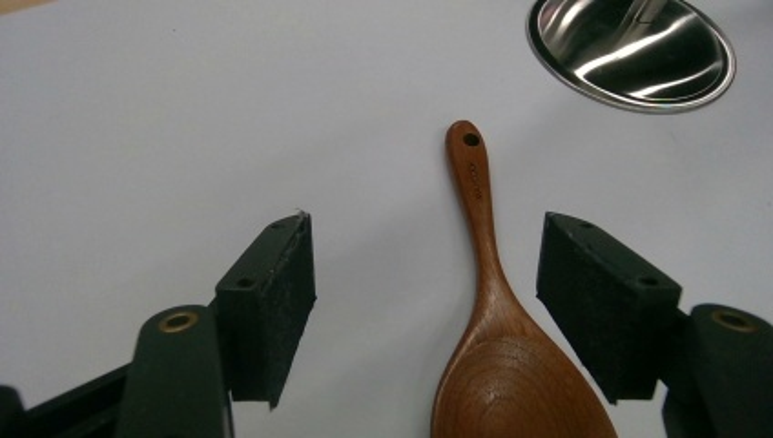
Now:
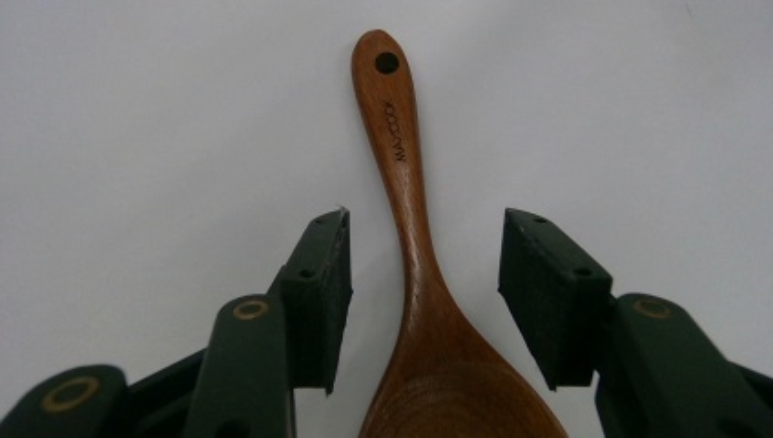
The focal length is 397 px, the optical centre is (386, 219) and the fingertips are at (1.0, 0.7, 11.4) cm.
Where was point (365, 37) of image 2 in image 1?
[456, 123]
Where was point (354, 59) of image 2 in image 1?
[449, 135]
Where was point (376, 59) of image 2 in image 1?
[464, 136]
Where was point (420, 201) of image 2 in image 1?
[491, 227]
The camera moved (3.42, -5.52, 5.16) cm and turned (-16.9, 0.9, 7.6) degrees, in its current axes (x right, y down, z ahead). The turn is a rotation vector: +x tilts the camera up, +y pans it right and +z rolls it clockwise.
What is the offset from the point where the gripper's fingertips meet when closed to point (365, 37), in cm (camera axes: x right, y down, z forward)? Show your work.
Match in image 1: (456, 123)
Lens distortion: small
Corrected for the turn = (456, 123) rotated by (16.9, -0.9, -7.6) degrees = (435, -24)
Disparity in x = 435 − 365 = 70 px
Pixels from centre = 435 − 386 = 49 px
Depth = (focal length × move right − pixels from centre × move ahead) ÷ disparity = (397 × 3.42 − 49 × 5.16) ÷ 70 = (1357.74 − 252.84) ÷ 70 = 1104.9 ÷ 70 = 15.8 cm
Right of the camera = (x − centre x) × depth ÷ focal length = (365 − 386) × 15.8 ÷ 397 = -0.8 cm
Down from the camera = (y − centre y) × depth ÷ focal length = (37 − 219) × 15.8 ÷ 397 = -7.2 cm
Offset = (right, down, depth) − fingertips = (-0.8, -7.2, 15.8) − (1.0, 0.7, 11.4) = (-1.8, -7.9, 4.4) cm
Between the fingers? no
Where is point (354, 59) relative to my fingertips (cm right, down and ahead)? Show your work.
Match in image 1: (449, 135)
Lens distortion: small
Corrected for the turn = (449, 135) rotated by (16.9, -0.9, -7.6) degrees = (428, -8)
Disparity in x = 428 − 354 = 74 px
Pixels from centre = 428 − 386 = 42 px
Depth = (focal length × move right − pixels from centre × move ahead) ÷ disparity = (397 × 3.42 − 42 × 5.16) ÷ 74 = (1357.74 − 216.72) ÷ 74 = 1141.02 ÷ 74 = 15.4 cm
Right of the camera = (x − centre x) × depth ÷ focal length = (354 − 386) × 15.4 ÷ 397 = -1.2 cm
Down from the camera = (y − centre y) × depth ÷ focal length = (59 − 219) × 15.4 ÷ 397 = -6.2 cm
Offset = (right, down, depth) − fingertips = (-1.2, -6.2, 15.4) − (1.0, 0.7, 11.4) = (-2.2, -6.9, 4.0) cm
Between the fingers? no
